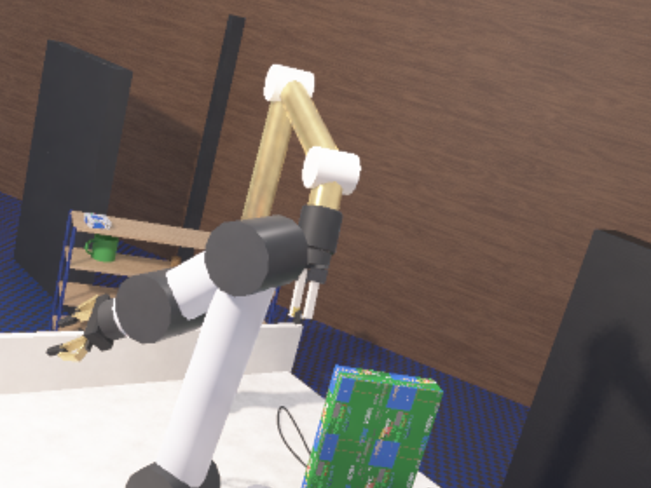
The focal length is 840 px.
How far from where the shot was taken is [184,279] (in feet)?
3.85

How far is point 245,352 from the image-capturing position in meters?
1.17

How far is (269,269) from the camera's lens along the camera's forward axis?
3.570 feet

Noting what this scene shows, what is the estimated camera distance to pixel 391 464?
154.3 cm

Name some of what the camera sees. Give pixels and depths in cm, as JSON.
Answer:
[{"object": "box", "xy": [369, 447], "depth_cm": 152.0}]

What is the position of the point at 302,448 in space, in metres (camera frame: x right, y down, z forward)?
(-0.049, 0.441, 1.793)

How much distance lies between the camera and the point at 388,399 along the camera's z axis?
1500 millimetres

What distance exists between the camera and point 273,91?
164.6 centimetres

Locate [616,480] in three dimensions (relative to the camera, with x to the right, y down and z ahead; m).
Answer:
(0.936, 0.761, 2.710)

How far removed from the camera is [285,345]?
2.14m

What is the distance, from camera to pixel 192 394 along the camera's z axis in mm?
1181
